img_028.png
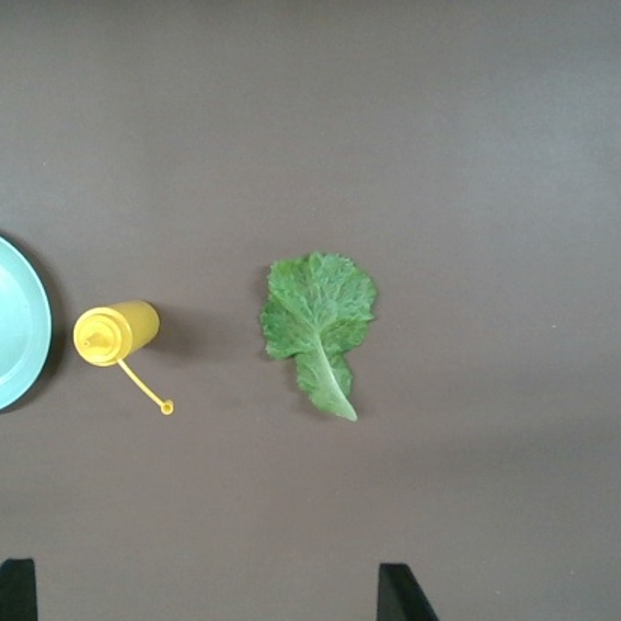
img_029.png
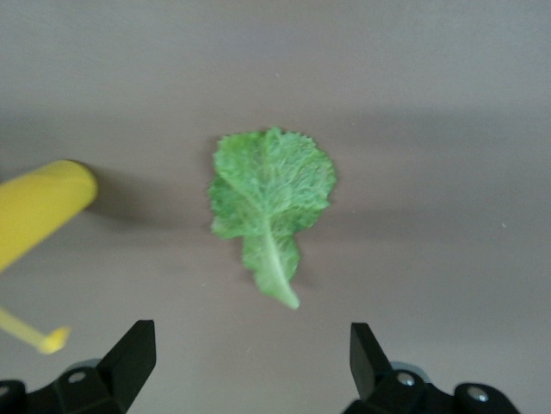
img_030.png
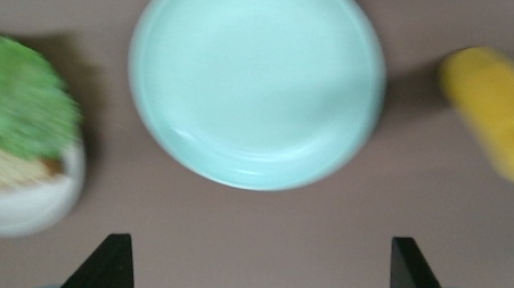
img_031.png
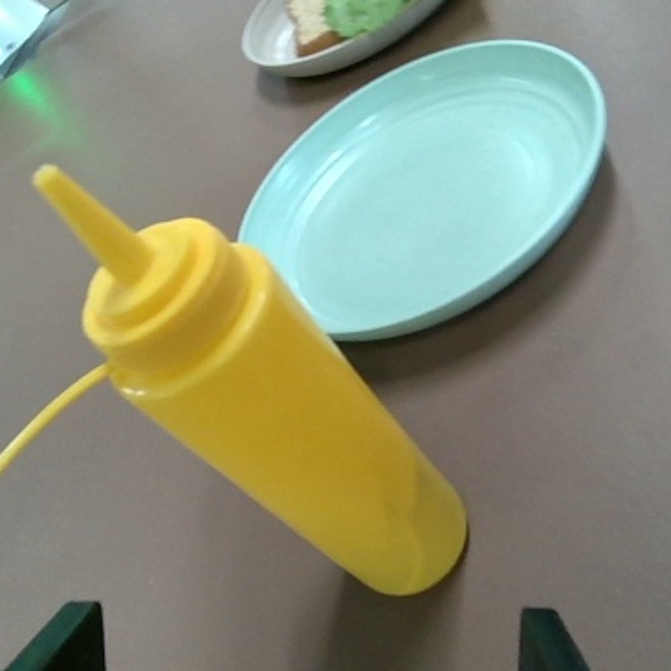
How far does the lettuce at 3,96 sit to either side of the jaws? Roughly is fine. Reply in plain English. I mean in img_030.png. The left/right gap between the gripper fingers and the lettuce at 3,96 measures 23 centimeters left.
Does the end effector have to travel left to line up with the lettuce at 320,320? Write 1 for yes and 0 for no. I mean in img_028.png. 0
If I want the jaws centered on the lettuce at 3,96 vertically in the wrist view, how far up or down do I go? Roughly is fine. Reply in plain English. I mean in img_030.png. In the gripper's frame, the lettuce at 3,96 sits relative to its pointing line, up or down, at 3 centimeters up.
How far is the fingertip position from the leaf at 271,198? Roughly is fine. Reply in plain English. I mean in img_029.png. Distance from the claw tips to the leaf at 271,198 is estimated at 15 centimeters.
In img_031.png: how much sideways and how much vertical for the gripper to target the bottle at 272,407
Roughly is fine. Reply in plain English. To point right at the bottle at 272,407, I need to shift 1 centimeter left and 5 centimeters up.
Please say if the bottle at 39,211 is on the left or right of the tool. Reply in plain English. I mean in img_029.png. Compared with the jaws, the bottle at 39,211 is off to the left.
